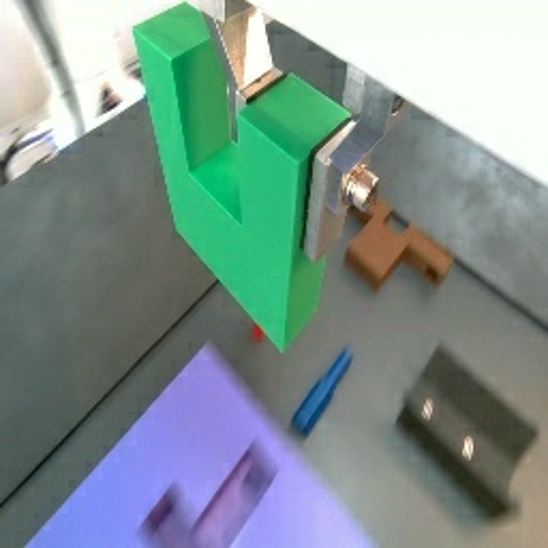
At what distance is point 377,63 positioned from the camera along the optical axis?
0.07m

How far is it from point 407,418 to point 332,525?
13.2cm

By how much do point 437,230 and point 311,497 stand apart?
1.235ft

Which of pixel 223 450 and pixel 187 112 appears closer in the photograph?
pixel 187 112

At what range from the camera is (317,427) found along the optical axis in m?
0.40

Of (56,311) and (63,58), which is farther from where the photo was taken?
(63,58)

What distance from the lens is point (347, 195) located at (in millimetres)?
118

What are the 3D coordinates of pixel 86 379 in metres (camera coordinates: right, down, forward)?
(-0.214, 0.092, 0.394)

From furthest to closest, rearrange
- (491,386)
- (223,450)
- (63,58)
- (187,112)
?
1. (63,58)
2. (491,386)
3. (223,450)
4. (187,112)

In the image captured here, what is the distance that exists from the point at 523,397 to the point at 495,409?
0.233 ft

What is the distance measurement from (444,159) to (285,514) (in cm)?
44.7

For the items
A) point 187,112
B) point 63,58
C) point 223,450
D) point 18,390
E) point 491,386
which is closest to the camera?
point 187,112

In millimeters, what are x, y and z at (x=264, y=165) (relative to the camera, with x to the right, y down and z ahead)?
(-1, -33, 132)

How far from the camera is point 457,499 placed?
36.0cm

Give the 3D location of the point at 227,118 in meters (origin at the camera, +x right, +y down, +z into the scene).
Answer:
(-0.022, -0.067, 0.190)

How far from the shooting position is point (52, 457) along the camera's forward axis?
1.242 feet

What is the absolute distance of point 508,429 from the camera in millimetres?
373

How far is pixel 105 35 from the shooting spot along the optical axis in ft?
1.58

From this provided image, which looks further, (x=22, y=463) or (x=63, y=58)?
(x=63, y=58)

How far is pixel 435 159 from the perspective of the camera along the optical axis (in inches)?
20.49

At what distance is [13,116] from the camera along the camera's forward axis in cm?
75.5

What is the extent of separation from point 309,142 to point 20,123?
0.86m

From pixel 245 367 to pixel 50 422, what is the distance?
227mm
